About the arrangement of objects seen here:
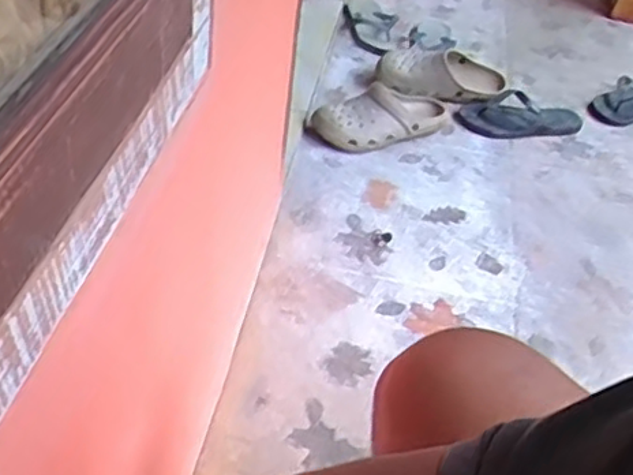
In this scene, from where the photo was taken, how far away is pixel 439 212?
139.7cm

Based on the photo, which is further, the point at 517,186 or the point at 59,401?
the point at 517,186

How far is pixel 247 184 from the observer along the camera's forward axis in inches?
49.27

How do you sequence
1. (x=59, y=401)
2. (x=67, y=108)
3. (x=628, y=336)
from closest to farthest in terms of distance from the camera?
(x=67, y=108)
(x=59, y=401)
(x=628, y=336)

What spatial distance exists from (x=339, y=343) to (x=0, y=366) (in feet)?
2.697

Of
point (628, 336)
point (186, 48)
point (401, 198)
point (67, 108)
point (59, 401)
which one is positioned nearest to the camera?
point (67, 108)

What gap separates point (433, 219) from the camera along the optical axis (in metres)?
1.383

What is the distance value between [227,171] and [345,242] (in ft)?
0.776

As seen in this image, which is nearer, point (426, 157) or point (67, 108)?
point (67, 108)

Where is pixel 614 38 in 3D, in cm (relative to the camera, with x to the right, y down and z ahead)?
(66.7, -44.5, 180.3)

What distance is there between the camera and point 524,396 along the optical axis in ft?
1.657

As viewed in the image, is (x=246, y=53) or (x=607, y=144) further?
(x=607, y=144)

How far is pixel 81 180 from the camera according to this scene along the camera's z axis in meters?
0.401

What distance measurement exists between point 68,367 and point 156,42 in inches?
29.00

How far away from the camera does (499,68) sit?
5.484ft

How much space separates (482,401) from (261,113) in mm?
804

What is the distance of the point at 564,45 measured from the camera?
1815 millimetres

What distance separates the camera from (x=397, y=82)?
5.151ft

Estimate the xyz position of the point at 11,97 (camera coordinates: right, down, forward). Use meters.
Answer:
(-0.134, -0.061, 0.345)

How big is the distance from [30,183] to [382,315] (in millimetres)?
886

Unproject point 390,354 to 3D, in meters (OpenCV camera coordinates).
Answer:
(0.106, 0.167, 1.140)

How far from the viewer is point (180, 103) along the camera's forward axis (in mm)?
554

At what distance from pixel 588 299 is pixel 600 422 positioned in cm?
100.8
